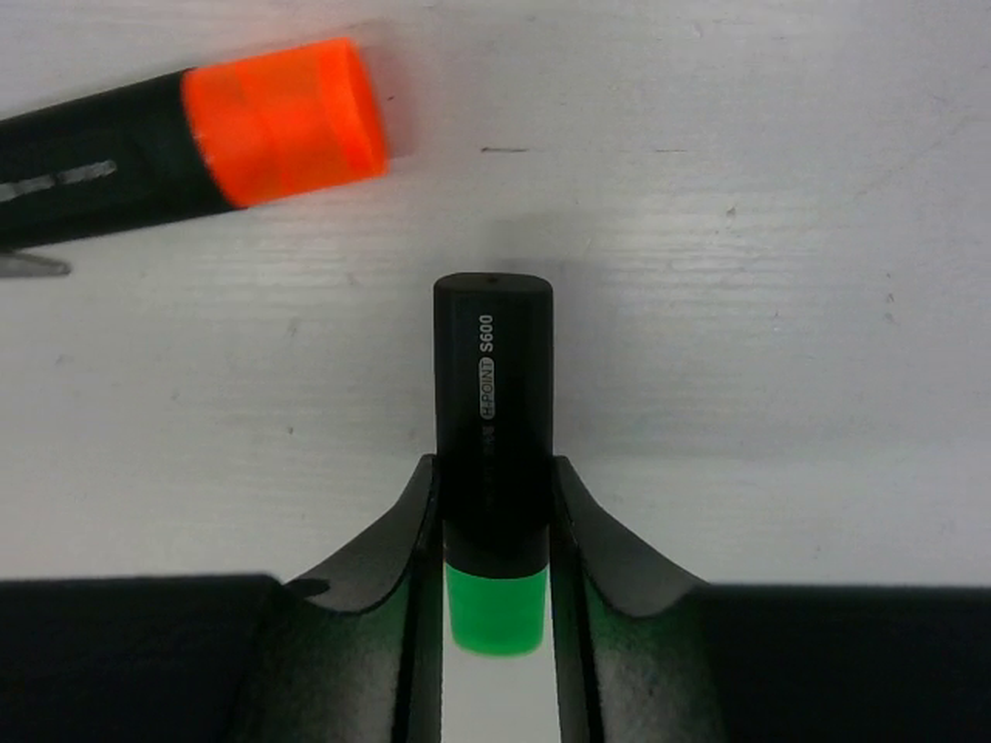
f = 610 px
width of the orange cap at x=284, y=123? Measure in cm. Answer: 3.5 cm
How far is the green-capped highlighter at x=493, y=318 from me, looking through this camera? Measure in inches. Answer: 4.7 in
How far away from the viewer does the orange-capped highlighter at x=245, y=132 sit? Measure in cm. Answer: 11.6 cm
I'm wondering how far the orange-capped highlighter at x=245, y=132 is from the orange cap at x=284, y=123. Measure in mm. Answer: 8 mm
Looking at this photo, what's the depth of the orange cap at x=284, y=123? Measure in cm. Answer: 11.5 cm
